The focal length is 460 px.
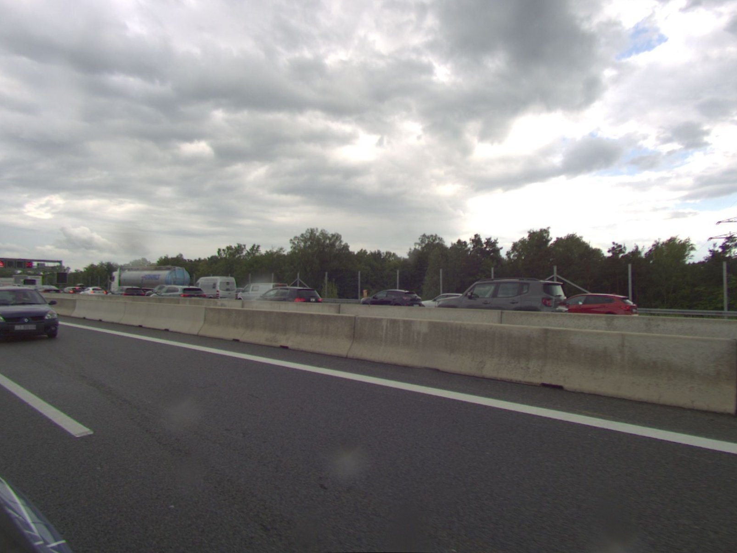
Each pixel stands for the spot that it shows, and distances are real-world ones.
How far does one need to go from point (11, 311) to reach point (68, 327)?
2250mm

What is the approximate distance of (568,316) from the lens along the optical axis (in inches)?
409

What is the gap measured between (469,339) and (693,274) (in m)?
65.3

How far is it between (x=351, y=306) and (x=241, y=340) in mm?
4727

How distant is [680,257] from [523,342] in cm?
6310

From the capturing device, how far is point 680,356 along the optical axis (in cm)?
530

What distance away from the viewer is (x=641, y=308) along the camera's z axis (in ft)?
59.8

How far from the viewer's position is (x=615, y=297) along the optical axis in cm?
1870

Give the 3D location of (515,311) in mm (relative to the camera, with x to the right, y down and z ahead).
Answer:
(3647, 848, 11272)

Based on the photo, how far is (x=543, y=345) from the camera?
6421mm

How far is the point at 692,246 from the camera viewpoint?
5718 cm

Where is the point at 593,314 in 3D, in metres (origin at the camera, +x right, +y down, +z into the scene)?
(4.99, 0.83, 10.01)

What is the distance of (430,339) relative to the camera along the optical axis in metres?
7.73

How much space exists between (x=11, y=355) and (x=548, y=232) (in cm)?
7505

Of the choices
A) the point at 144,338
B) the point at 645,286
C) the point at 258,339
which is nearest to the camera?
the point at 258,339

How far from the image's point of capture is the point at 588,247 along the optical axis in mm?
73456

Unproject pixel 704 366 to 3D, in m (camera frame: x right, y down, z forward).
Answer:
(3.86, 1.00, 5.15)

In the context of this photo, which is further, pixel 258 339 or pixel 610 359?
pixel 258 339

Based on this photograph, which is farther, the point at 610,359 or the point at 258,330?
the point at 258,330

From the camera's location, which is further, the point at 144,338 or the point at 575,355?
the point at 144,338

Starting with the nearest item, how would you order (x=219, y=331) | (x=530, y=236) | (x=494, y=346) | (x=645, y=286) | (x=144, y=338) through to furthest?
(x=494, y=346) < (x=219, y=331) < (x=144, y=338) < (x=645, y=286) < (x=530, y=236)

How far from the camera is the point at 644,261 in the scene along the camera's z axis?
2292 inches

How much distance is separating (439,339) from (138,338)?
367 inches
